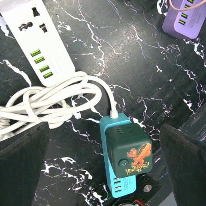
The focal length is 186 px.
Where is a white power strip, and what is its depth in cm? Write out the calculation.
Pixel: (44, 47)
Opposite edges: (17, 42), (50, 17)
Size in pixels = sqrt((50 - 17)^2 + (42 - 17)^2) = 41 px
Actual size ≈ 5.0 cm
Distance = focal length * actual size / size in pixels = 186 * 5.0 / 41 = 22.7 cm
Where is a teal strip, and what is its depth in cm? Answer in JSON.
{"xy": [110, 122], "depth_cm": 30.1}
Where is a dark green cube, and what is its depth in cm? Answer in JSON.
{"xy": [128, 148], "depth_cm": 24.6}
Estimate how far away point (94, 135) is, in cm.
32.9
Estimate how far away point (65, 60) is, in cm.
24.5
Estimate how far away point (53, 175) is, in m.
0.331
